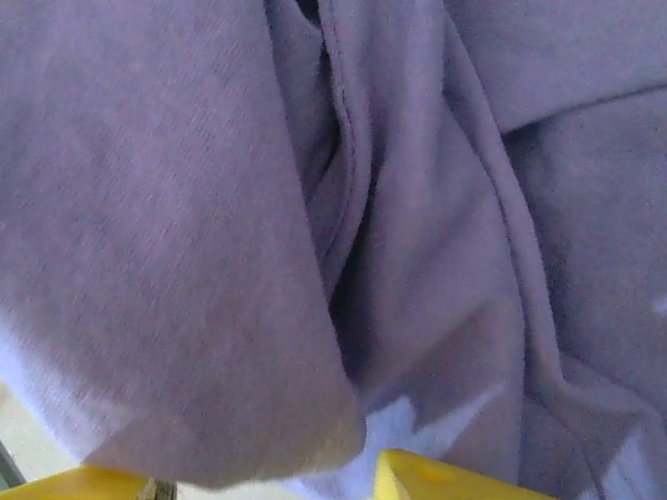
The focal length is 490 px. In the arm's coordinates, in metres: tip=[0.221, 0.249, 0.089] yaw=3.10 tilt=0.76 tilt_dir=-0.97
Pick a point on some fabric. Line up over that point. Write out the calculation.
Fabric: at (255, 240)
Spot straight below the gripper: (275, 470)
Offset right in the image ≈ 0.010 m (measured parallel to the ground, though from here the point appears left of the landing spot)
Offset up in the image ≈ 0.038 m
Image right, in the arm's axes = (cos(yaw), sin(yaw)) = (cos(3.10), sin(3.10)) = (-0.999, 0.042)
Image up, in the arm's axes = (-sin(yaw), cos(yaw)) = (-0.042, -0.999)
Move = offset right * image right + offset up * image up = 0.010 * (-0.999, 0.042) + 0.038 * (-0.042, -0.999) = (-0.012, -0.038) m
Target = tip + move = (0.221, 0.249) + (-0.012, -0.038) = (0.209, 0.211) m
Distance to move = sqrt((-0.012)^2 + (-0.038)^2) = 0.040 m
Already lined up (within 0.02 m)? 0.040 >= 0.02, so no
